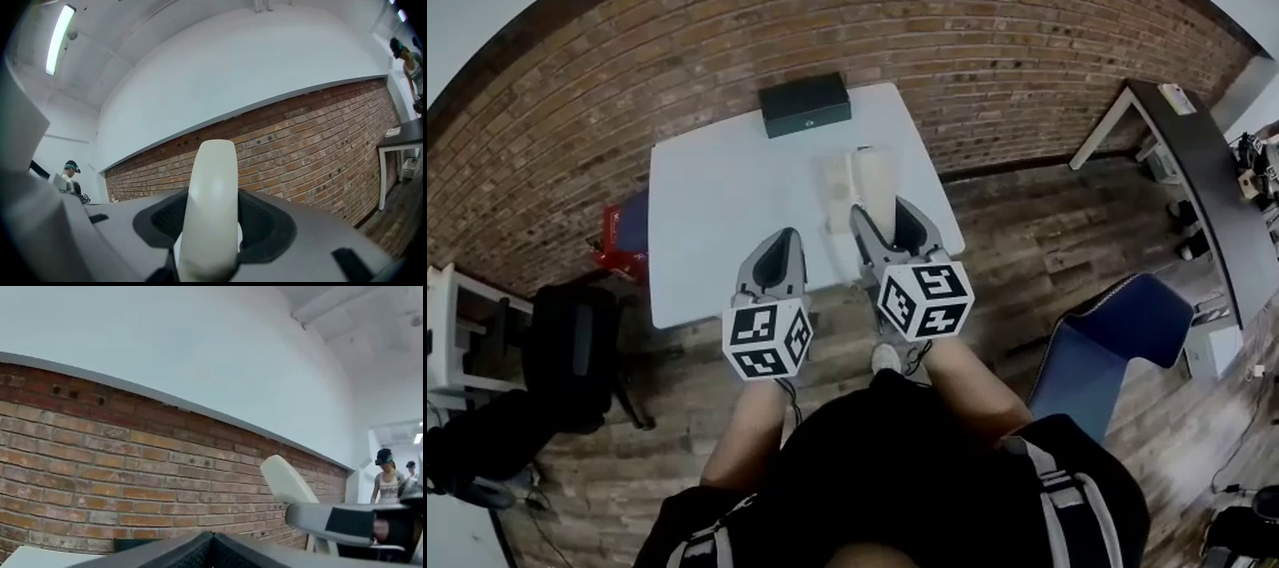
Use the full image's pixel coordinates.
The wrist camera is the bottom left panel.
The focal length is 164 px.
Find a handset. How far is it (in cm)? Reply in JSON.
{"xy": [285, 482], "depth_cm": 16.8}
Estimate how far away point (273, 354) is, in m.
1.046
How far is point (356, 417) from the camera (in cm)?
229.2
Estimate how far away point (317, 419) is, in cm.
132.7
